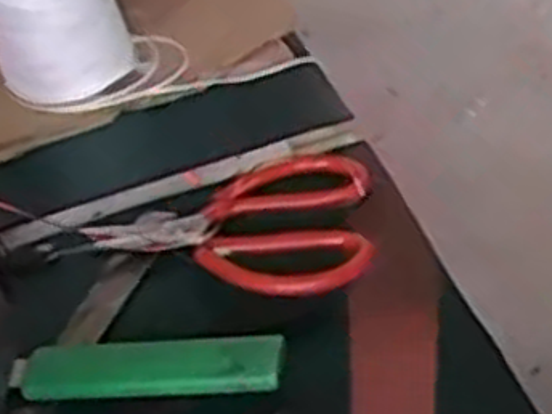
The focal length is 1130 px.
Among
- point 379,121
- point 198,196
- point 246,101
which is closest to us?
point 198,196

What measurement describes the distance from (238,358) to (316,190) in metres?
0.124

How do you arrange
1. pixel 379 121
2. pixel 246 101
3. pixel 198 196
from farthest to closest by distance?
pixel 379 121
pixel 246 101
pixel 198 196

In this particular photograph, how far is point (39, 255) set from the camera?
23.04 inches

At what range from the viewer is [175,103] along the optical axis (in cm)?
67.1

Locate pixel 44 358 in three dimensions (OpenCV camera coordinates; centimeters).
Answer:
(-10.3, 6.8, 52.1)

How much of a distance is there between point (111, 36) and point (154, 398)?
25.3cm

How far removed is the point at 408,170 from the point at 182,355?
111.3 cm

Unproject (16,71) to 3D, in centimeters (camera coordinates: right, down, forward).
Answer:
(-14.6, -7.7, 65.4)

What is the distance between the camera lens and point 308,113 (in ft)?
2.202

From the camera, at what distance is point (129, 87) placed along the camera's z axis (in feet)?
2.228

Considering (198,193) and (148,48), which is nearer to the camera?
(198,193)

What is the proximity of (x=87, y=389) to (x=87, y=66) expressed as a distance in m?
0.232

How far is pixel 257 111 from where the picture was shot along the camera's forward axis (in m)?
0.666

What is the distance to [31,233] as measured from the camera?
601mm

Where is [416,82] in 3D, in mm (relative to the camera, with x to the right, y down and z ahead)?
(234, -208, 1864)

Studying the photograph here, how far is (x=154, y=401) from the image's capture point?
1.637 feet

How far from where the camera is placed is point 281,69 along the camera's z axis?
26.66 inches

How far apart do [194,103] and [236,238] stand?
136 millimetres

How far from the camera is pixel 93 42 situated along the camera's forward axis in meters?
0.665

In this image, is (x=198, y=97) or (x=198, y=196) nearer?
(x=198, y=196)

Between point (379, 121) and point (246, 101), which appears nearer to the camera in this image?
point (246, 101)

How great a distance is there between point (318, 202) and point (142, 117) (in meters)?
0.140
